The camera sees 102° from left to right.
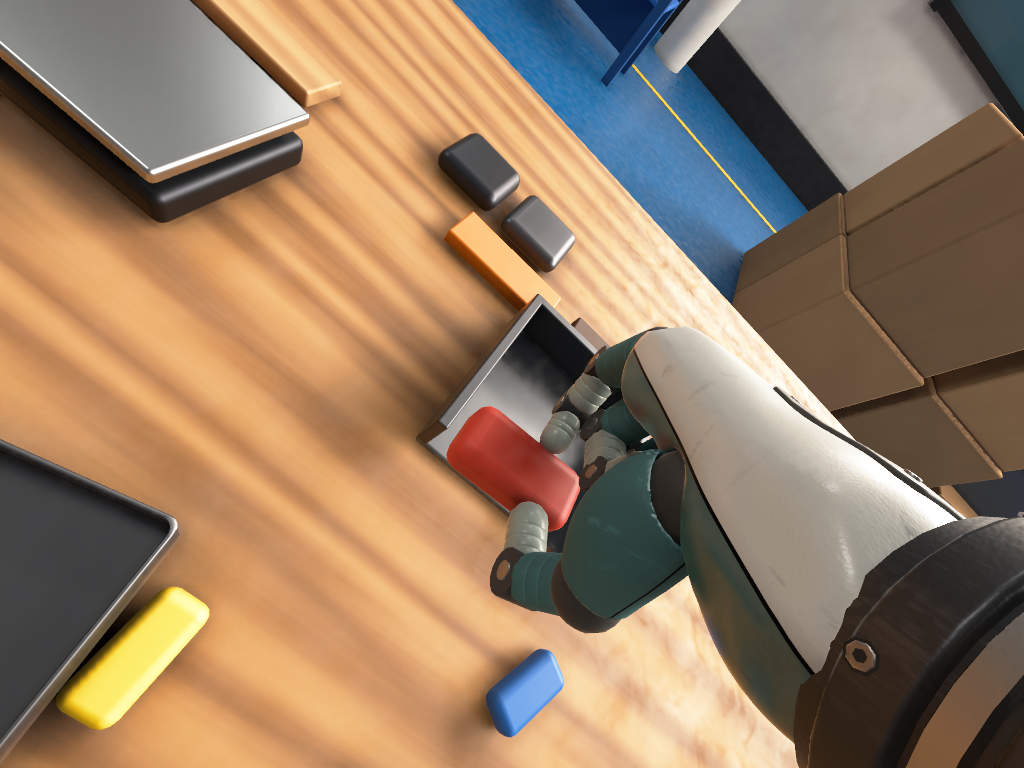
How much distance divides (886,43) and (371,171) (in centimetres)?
488.1

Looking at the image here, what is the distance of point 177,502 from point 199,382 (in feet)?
0.261

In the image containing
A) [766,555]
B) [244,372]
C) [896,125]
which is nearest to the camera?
[766,555]

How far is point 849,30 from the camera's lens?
333.0 centimetres

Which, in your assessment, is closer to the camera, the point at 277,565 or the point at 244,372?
the point at 277,565

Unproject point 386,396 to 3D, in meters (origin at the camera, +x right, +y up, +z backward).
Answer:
(-0.105, -0.010, -0.350)

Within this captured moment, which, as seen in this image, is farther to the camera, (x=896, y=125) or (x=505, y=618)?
(x=896, y=125)

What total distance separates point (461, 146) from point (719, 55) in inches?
182.04

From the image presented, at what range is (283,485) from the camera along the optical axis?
0.288 meters

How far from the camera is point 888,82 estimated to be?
3.418 meters

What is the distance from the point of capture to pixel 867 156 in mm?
3772

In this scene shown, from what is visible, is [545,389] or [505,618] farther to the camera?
[545,389]

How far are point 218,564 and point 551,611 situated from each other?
235mm

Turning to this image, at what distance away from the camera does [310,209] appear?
0.377 meters

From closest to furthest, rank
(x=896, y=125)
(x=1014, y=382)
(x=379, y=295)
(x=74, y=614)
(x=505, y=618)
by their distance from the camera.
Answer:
1. (x=74, y=614)
2. (x=505, y=618)
3. (x=379, y=295)
4. (x=1014, y=382)
5. (x=896, y=125)

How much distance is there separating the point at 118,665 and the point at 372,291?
29.1cm

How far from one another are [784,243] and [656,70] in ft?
6.363

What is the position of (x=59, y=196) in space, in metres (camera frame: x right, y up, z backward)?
(-0.306, 0.127, -0.282)

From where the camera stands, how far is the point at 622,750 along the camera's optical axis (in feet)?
1.130

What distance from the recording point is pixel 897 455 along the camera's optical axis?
2180 millimetres

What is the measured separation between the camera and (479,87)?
58.8cm

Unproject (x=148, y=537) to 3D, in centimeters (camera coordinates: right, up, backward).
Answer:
(-21.0, -8.9, -24.1)

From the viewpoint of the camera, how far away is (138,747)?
0.213 metres
